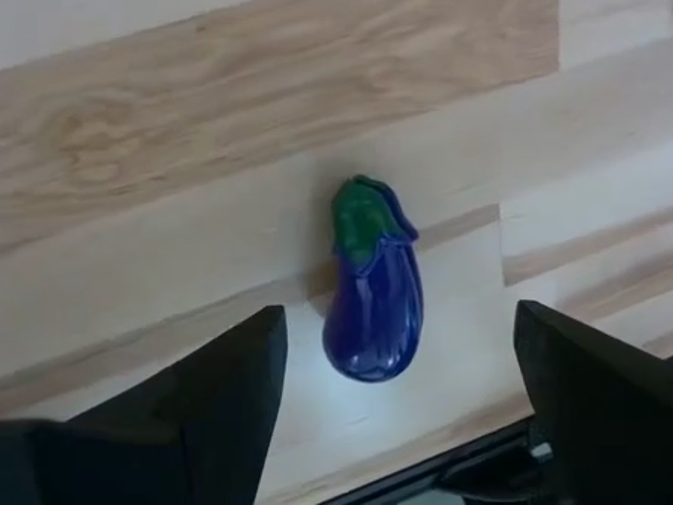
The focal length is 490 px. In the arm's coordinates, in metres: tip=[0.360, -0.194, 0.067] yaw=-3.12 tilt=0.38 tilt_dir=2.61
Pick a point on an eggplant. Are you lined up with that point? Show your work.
Eggplant: pixel (372, 304)
Going straight down, the gripper lands at: (328, 212)
Offset right in the picture ≈ 0.010 m
Offset up in the picture ≈ -0.029 m
Picture right, in the arm's axes = (cos(yaw), sin(yaw)) = (cos(-3.12), sin(-3.12)) = (-1.000, -0.022)
Picture up, in the arm's axes = (-sin(yaw), cos(yaw)) = (0.022, -1.000)
Move = offset right × picture right + offset up × picture up = 0.010 × (-1.000, -0.022) + (-0.029) × (0.022, -1.000) = (-0.011, 0.029) m
Goal = tip + move = (0.360, -0.194) + (-0.011, 0.029) = (0.349, -0.165) m
Distance to move = √((-0.011)² + 0.029²) = 0.031 m
Lined up (within 0.02 m)? 0.031 ≥ 0.02, so no
